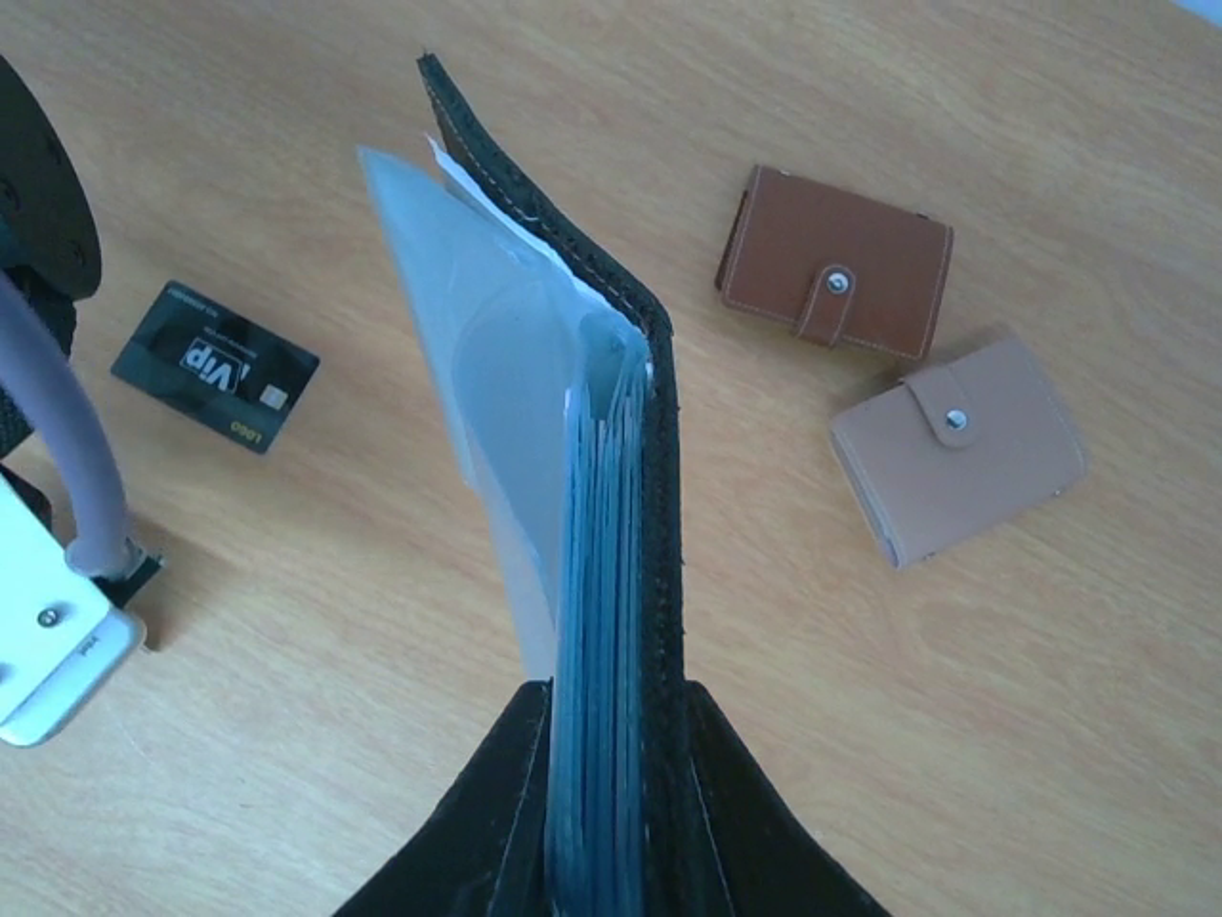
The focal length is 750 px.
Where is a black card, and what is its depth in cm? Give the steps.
Position in the image: (201, 358)
Opposite edges: (139, 325), (290, 407)
Apparent size = sqrt((290 - 139)^2 + (407 - 325)^2) = 172 px
True size: about 8.4 cm
Distance = focal length * true size / apparent size = 750 * 8.4 / 172 = 36.6 cm
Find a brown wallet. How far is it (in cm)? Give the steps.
Position in the image: (842, 266)
Opposite edges: (731, 235), (941, 301)
Apparent size = sqrt((941 - 731)^2 + (301 - 235)^2) = 220 px
True size: about 10.6 cm
Distance = focal length * true size / apparent size = 750 * 10.6 / 220 = 36.1 cm
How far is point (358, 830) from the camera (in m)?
0.330
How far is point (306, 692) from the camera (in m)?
0.337
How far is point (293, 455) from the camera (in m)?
0.352
